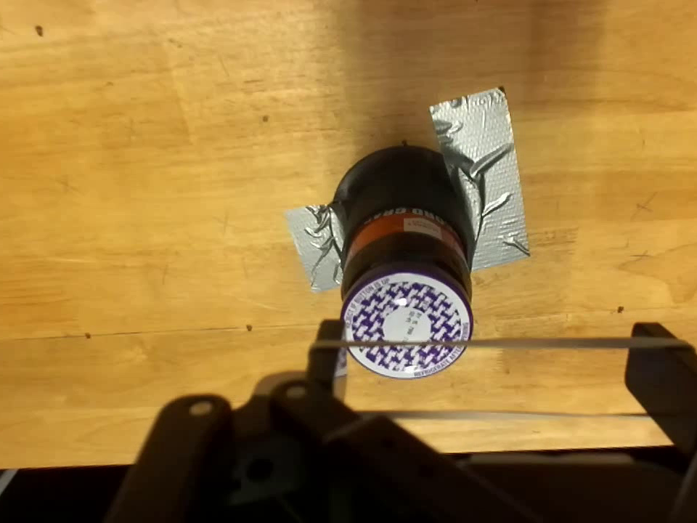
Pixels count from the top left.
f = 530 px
the surface at <478, 357> to the surface at <32, 303> straight line	35.9 centimeters
measured depth of the surface at <67, 338>	45.8 centimeters
depth of the surface at <294, 331>	43.4 centimeters
